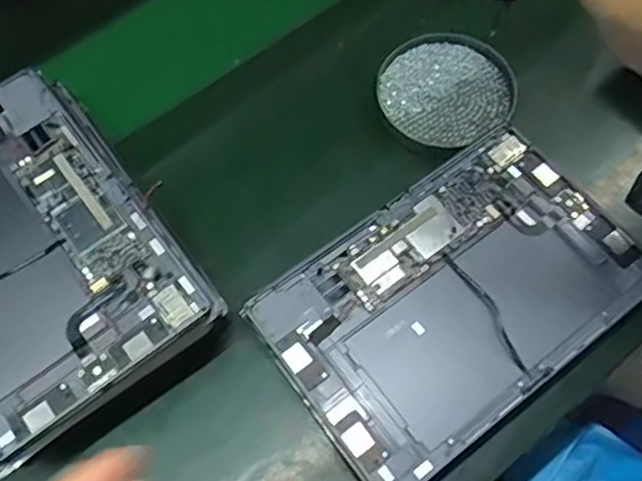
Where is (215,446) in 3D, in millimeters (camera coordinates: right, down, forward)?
(-75, 147, 447)

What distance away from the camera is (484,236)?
0.48 m

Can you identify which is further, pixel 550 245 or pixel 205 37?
pixel 205 37

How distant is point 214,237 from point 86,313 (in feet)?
0.54

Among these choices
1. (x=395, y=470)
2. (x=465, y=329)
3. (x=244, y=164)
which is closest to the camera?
(x=395, y=470)

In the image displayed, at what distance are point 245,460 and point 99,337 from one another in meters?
0.13

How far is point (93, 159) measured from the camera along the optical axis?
1.578ft

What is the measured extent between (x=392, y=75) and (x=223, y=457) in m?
0.36

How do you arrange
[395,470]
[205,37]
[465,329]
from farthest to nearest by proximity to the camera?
1. [205,37]
2. [465,329]
3. [395,470]

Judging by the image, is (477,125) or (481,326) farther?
(477,125)

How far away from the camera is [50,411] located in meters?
0.40

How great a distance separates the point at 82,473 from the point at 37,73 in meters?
0.38

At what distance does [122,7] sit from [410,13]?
320 millimetres

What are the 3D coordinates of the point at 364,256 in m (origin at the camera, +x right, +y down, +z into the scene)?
(0.033, 0.012, 0.473)

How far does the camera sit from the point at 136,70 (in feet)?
2.45

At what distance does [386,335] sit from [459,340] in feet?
0.17

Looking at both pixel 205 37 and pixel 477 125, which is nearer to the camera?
pixel 477 125

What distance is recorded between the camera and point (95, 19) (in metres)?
0.72

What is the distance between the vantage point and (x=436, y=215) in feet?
1.62

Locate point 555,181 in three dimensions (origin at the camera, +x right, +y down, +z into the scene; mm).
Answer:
(188, -48, 502)

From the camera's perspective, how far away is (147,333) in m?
0.42

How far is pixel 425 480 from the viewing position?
40.1 centimetres

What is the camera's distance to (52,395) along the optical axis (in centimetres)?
40.6
